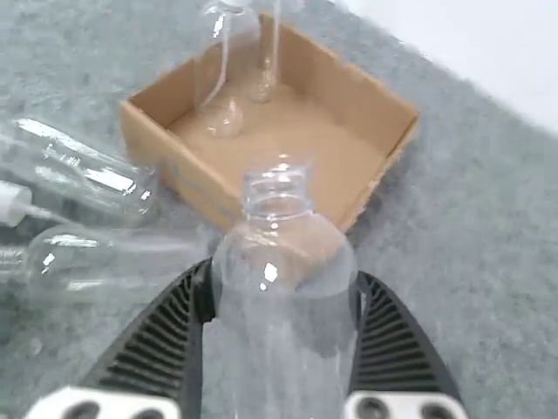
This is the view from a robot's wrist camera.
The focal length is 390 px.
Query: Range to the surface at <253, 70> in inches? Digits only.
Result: 13.6
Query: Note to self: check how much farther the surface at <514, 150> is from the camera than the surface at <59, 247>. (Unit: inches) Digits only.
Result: 6.3
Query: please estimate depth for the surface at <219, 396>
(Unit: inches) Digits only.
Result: 9.2
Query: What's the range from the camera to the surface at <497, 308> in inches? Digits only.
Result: 12.1
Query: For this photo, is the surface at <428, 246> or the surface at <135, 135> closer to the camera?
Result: surface at <135, 135>
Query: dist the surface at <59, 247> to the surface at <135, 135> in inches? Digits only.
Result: 3.4
